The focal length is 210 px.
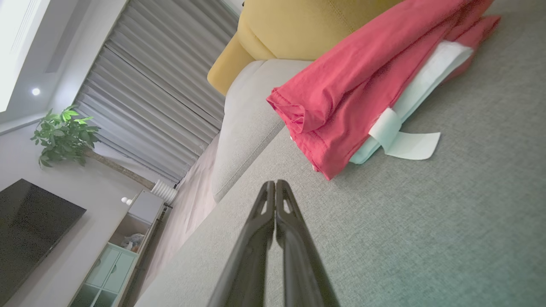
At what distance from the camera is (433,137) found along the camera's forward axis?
0.158m

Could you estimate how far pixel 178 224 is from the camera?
226.1 centimetres

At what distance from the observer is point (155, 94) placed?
10.887 ft

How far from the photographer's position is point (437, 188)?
0.138 metres

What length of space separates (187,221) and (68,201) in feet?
5.018

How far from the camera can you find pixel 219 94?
3.476 m

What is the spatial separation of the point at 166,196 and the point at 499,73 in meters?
3.624

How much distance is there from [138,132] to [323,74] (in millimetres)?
4093

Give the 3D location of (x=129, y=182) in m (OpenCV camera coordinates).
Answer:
(-2.266, 0.188, 3.280)

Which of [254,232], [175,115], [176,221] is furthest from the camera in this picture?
[175,115]

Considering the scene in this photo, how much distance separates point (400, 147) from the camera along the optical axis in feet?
0.568

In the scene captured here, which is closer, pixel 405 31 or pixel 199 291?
pixel 405 31

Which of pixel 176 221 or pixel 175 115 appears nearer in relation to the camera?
pixel 176 221

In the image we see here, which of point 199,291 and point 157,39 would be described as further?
point 157,39

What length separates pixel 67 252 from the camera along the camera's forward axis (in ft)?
6.579

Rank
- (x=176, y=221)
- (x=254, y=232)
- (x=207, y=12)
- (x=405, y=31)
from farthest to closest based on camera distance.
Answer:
(x=207, y=12), (x=176, y=221), (x=405, y=31), (x=254, y=232)

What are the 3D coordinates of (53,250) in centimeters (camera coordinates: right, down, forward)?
(-213.4, 77.9, 193.2)

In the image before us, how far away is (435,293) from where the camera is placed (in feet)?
0.366

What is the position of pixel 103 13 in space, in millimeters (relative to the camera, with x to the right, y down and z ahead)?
(-2324, -2137, 2721)

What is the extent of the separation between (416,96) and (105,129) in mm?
4406

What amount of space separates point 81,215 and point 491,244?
3.194 meters

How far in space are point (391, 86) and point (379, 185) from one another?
0.084m

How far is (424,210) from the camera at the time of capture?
0.138m
